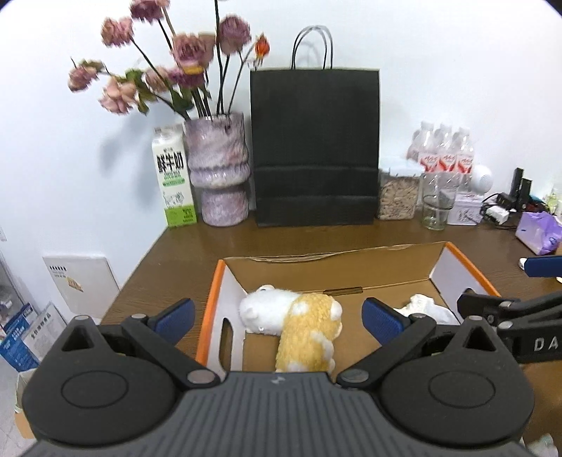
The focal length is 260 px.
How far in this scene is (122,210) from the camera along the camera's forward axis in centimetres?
68.0

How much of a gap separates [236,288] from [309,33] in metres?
0.546

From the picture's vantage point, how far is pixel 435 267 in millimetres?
352

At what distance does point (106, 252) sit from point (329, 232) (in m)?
0.735

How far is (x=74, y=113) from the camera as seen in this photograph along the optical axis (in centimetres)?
53.4

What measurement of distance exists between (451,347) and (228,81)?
1.965 ft

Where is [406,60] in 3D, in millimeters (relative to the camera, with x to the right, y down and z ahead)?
(303, -412, 466)

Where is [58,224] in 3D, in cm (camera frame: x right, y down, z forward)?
(-81.0, -3.8, 71.2)

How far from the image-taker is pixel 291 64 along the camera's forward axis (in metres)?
0.492

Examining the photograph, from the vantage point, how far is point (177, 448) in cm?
3.4

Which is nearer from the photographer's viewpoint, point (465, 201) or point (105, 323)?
point (105, 323)

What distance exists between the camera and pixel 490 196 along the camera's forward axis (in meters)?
0.556

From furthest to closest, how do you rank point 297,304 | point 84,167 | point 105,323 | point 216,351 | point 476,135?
point 84,167
point 476,135
point 105,323
point 297,304
point 216,351

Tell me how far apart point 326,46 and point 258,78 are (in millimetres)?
193

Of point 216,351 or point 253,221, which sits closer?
point 216,351

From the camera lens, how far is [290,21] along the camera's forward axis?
44.1 centimetres

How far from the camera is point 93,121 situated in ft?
1.810

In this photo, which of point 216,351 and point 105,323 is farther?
point 105,323

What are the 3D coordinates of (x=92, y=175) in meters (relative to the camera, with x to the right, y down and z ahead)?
(-0.559, -0.179, 0.629)

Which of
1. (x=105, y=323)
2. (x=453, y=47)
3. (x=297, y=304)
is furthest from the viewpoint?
(x=453, y=47)

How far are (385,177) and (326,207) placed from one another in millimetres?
141

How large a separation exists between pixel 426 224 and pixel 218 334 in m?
0.494

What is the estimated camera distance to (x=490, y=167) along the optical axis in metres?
0.570
